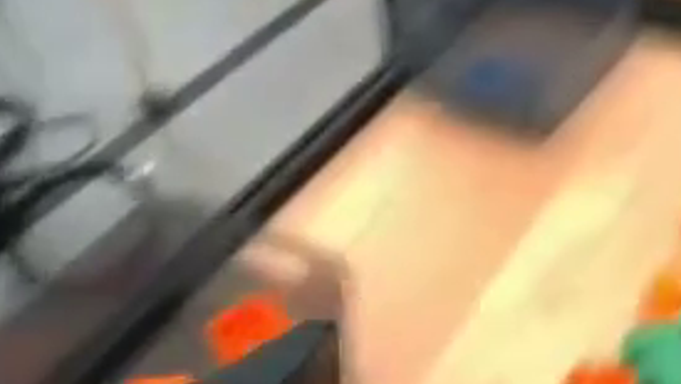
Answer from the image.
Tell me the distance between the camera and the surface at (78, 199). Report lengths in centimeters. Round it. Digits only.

187

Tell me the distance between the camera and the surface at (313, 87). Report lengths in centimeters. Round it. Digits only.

213

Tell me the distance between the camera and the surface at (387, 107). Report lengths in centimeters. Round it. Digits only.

64

